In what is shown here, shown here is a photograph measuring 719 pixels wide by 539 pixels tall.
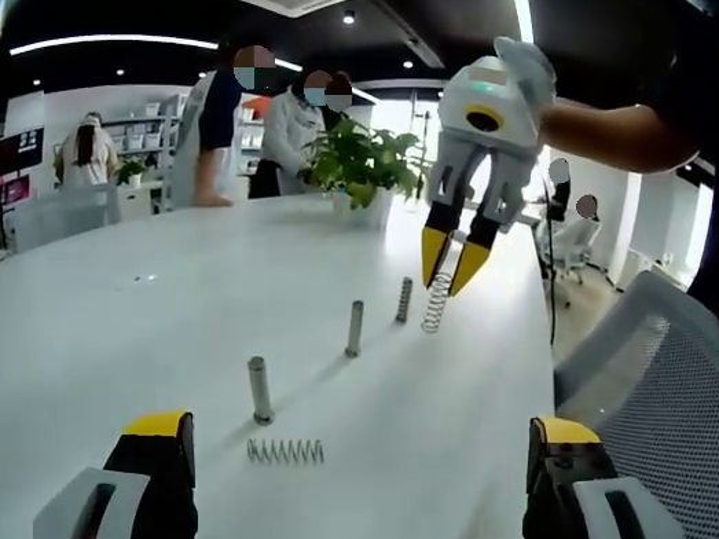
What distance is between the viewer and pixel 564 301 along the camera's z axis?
262.4cm

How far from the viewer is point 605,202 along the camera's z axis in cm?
361.8

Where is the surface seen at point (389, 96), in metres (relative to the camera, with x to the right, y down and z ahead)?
(0.606, -3.649, 5.345)

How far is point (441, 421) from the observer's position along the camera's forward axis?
0.210 m

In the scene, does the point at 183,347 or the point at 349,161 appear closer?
the point at 183,347

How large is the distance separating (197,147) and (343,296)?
980mm

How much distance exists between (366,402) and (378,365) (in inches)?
2.11

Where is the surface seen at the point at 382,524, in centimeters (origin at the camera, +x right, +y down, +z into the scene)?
(1.3, 15.1, 12.3)

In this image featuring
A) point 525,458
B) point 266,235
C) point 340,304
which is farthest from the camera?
point 266,235

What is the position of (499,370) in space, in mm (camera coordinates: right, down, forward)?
(153, 109, 278)

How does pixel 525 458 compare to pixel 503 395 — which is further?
pixel 503 395

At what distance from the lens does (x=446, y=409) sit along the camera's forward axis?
8.80 inches

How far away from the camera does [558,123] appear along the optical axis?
8.27 inches

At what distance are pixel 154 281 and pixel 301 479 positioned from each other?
40.1 cm

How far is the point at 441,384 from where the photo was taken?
0.255m

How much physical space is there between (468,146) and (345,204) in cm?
68.0

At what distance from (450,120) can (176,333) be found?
0.339 m

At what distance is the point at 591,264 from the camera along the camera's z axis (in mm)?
4030

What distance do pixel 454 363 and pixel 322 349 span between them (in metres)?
0.141

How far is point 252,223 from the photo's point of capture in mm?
805

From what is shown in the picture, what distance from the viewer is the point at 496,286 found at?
1.711 ft

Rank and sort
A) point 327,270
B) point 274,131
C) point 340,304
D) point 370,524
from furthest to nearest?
1. point 274,131
2. point 327,270
3. point 340,304
4. point 370,524

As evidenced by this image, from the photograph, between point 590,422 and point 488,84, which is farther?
point 590,422
